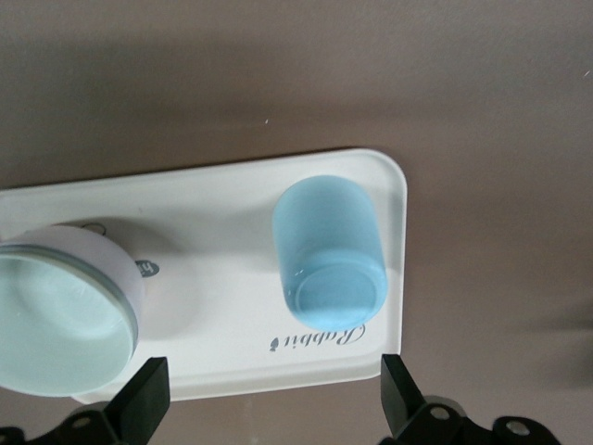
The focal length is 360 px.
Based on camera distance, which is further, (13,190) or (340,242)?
(13,190)

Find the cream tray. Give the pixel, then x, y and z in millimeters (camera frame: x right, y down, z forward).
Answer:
(221,198), at (-55, -20, 254)

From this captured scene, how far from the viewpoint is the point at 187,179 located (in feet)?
0.81

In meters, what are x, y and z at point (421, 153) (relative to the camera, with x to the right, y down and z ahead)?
(0.084, -0.050, 0.247)

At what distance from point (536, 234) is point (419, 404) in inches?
9.14

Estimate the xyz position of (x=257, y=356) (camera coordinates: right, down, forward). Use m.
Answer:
(-0.039, 0.120, 0.330)

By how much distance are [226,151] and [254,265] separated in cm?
9.2

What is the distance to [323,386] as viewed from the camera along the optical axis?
35.6 cm

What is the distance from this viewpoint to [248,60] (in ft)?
0.70

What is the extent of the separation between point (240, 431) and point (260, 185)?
0.29 metres

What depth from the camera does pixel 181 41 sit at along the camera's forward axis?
20.8cm

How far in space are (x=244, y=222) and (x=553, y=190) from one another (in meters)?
0.23

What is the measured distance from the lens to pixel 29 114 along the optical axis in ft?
0.73

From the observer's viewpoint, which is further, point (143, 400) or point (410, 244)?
point (410, 244)

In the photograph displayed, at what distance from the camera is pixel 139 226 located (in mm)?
261

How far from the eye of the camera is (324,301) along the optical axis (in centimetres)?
18.7

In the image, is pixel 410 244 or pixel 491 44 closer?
pixel 491 44

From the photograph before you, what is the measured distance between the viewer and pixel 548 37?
8.51 inches
